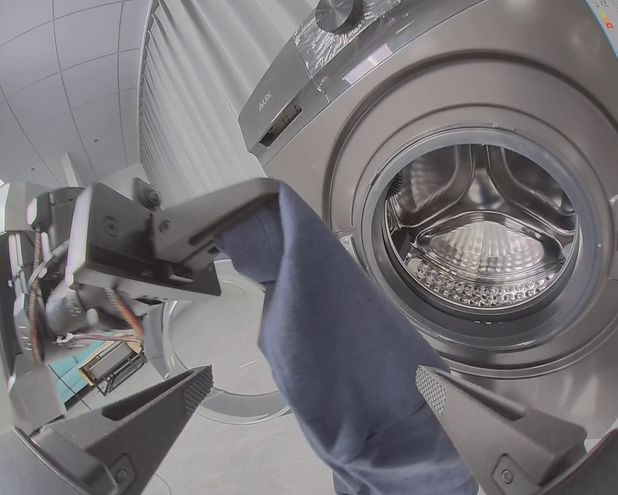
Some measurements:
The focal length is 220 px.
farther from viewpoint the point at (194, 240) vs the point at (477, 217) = point at (477, 217)
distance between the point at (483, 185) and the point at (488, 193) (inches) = 0.9
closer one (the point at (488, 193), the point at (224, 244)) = point at (224, 244)
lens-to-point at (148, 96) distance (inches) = 74.6
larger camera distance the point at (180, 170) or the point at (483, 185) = point at (180, 170)
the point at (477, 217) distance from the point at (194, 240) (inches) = 22.5
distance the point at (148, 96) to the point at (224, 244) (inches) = 121.9
